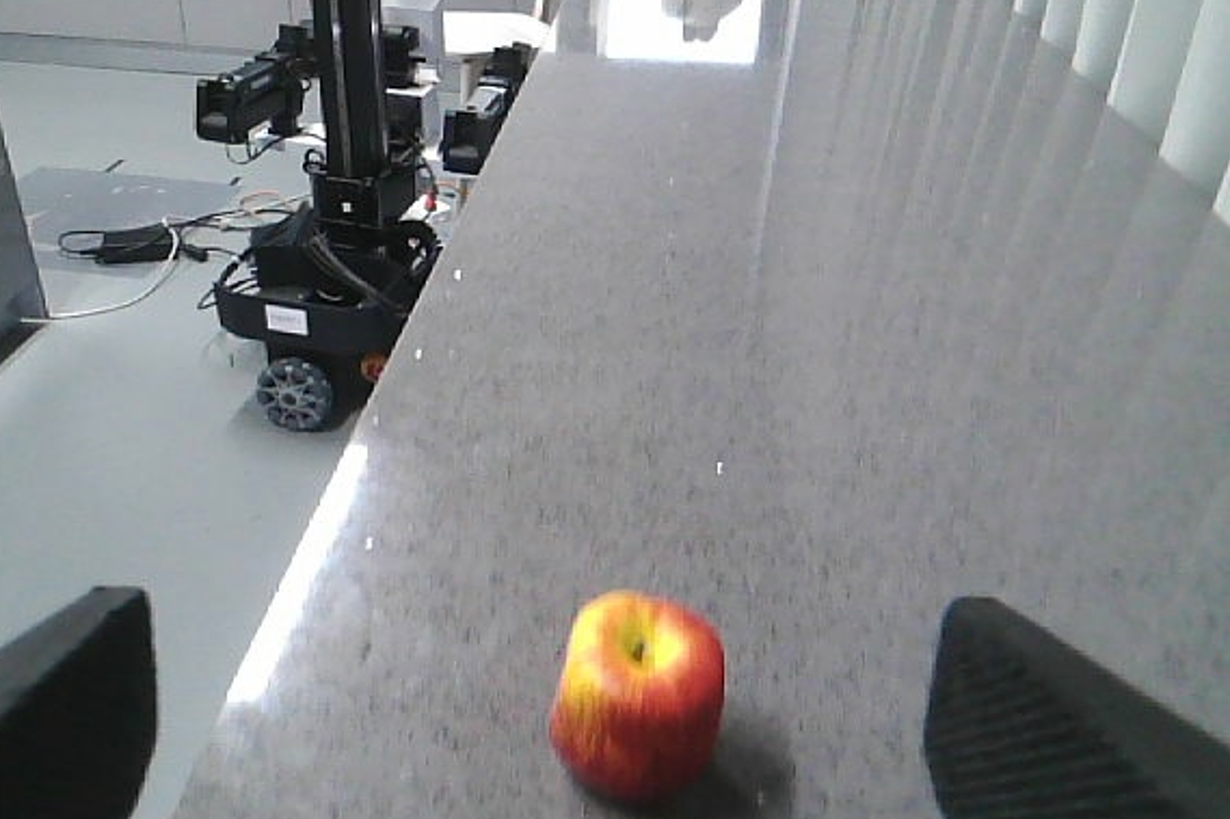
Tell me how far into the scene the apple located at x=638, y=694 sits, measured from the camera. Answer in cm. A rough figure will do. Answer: 39 cm
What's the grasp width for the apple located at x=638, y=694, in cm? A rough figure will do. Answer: 6 cm
